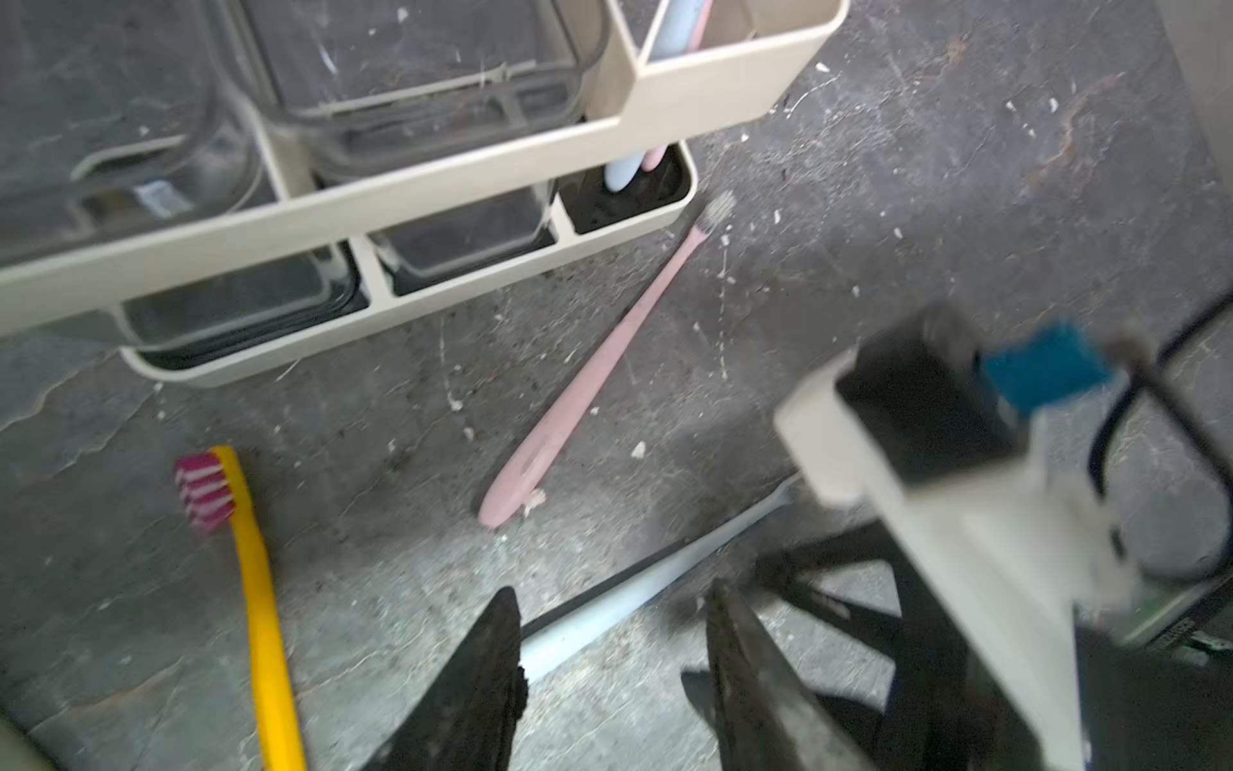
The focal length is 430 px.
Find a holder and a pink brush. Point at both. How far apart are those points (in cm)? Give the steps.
Holder: at (701, 94), depth ~ 11.5 cm
Pink brush: at (602, 361), depth ~ 20.3 cm
Gap in the image plane ~ 7.1 cm
Depth gap = 20.3 - 11.5 = 8.8 cm
Distance = sqrt(gap in the image plane**2 + depth gap**2) = sqrt(7.1**2 + 8.8**2) = 11.3 cm
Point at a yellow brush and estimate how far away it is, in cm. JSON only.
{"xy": [258, 573], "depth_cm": 15.4}
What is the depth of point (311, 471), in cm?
16.8
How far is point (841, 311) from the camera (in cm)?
24.5
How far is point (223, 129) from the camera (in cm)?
8.4
